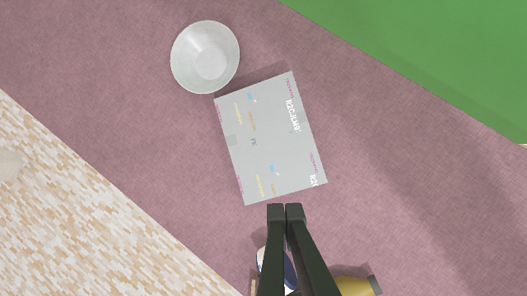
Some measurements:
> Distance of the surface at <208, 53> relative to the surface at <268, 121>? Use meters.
0.206 meters.
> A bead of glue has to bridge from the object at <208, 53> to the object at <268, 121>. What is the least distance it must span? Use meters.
0.019 meters.
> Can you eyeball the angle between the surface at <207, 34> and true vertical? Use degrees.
48 degrees.
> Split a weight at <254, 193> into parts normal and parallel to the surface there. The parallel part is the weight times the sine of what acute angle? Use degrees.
0 degrees.
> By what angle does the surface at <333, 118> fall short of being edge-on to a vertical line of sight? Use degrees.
90 degrees.
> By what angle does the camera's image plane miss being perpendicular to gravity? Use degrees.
10 degrees.
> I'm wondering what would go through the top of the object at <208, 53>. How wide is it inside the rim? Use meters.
0.139 meters.
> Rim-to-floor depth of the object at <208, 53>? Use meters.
0.033 meters.
